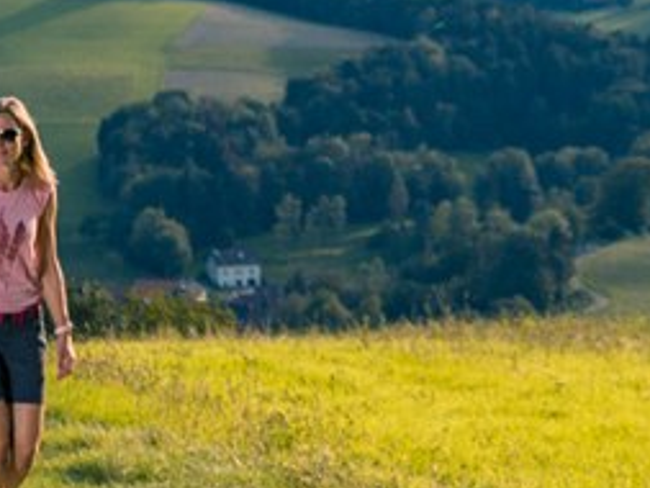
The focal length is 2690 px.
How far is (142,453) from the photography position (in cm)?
1664

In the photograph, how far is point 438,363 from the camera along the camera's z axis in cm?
2366

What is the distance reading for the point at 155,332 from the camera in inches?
1101

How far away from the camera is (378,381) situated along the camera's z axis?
21.6 m

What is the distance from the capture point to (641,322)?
2978cm

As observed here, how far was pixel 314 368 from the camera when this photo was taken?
22.4m

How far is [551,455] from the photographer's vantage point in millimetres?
17443

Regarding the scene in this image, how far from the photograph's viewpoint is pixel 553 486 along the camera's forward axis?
15790mm

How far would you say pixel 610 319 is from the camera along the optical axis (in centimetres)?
3016
